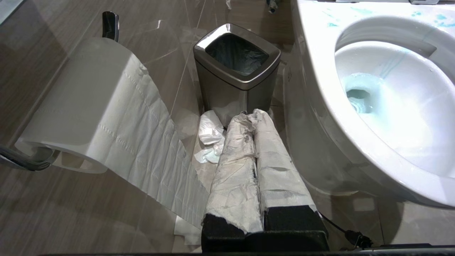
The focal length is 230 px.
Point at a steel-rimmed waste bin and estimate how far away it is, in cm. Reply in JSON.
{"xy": [236, 57], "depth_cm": 74.8}
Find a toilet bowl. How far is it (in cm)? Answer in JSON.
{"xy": [368, 75], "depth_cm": 62.5}
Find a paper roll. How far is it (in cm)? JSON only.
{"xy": [101, 121], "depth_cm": 16.7}
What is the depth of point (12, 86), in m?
0.194
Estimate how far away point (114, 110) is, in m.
0.179
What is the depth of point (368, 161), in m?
0.353
